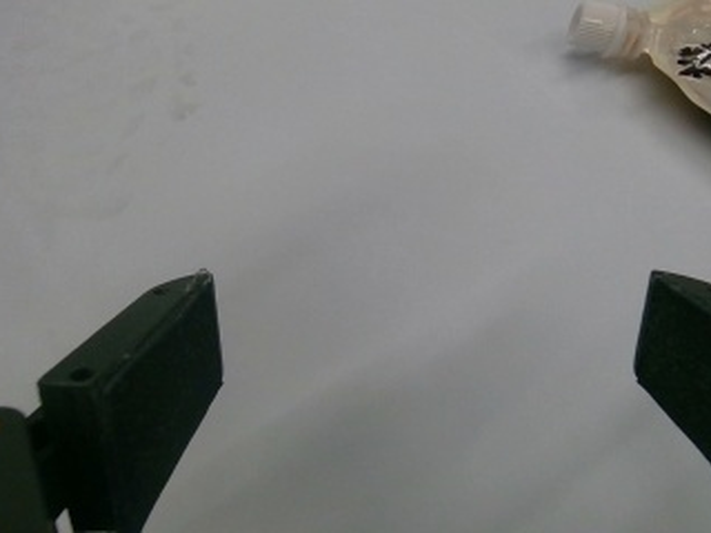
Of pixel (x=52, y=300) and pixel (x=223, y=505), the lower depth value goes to pixel (x=223, y=505).
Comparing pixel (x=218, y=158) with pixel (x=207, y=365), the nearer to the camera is pixel (x=207, y=365).
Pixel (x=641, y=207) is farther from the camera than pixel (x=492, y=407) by 28mm.
